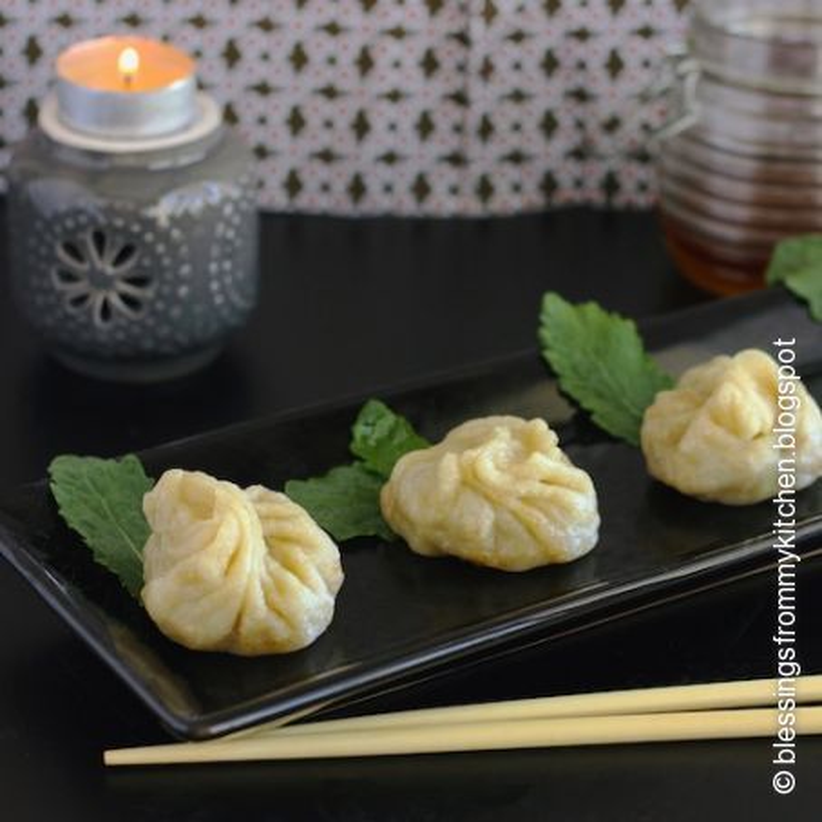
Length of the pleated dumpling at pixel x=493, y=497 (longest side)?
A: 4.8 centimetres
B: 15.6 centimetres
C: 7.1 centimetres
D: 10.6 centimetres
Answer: A
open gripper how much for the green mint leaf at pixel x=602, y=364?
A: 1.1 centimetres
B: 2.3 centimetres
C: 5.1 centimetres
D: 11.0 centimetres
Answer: B
